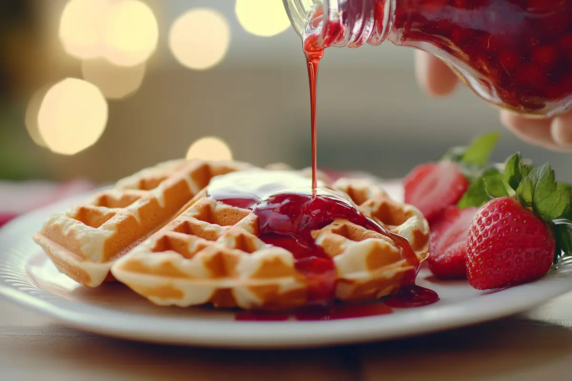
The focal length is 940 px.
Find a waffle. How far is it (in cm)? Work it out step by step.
Pixel: (265, 269)
Edges: (111, 272), (427, 240)
Size in the image = sqrt((427 - 111)^2 + (272 - 240)^2) = 318 px
Actual size: about 11.5 cm
Depth = focal length * actual size / size in the image = 940 * 11.5 / 318 = 34.0 cm
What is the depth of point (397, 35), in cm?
37.7
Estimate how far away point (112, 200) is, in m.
0.415
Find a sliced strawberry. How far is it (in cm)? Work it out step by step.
Pixel: (450, 243)
Edges: (443, 278), (457, 208)
Size in the image = sqrt((457 - 443)^2 + (278 - 208)^2) = 71 px
Actual size: about 3.1 cm
Depth = focal length * actual size / size in the image = 940 * 3.1 / 71 = 41.0 cm
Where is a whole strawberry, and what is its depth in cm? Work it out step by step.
Pixel: (508, 245)
Edges: (472, 286), (534, 214)
Size in the image = sqrt((534 - 472)^2 + (286 - 214)^2) = 95 px
Actual size: about 3.5 cm
Depth = focal length * actual size / size in the image = 940 * 3.5 / 95 = 34.6 cm
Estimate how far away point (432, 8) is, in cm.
36.8
